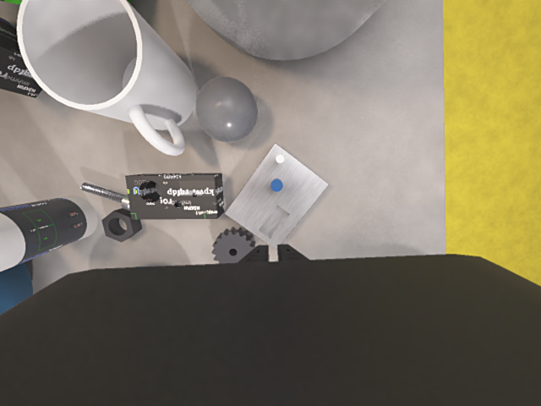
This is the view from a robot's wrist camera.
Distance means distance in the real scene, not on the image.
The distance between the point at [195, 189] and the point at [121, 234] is 11.0 cm.
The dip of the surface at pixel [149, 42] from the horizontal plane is 90°.
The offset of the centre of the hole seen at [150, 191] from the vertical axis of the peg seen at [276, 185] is 12.8 cm.
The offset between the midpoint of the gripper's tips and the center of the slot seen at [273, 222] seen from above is 2.1 cm.
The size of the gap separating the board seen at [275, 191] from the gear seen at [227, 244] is 0.7 cm.
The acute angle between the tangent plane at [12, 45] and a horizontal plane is 90°.
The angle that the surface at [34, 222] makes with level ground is 90°.
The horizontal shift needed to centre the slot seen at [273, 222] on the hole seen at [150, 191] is 12.9 cm.
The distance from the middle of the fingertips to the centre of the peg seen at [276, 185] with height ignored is 2.0 cm.
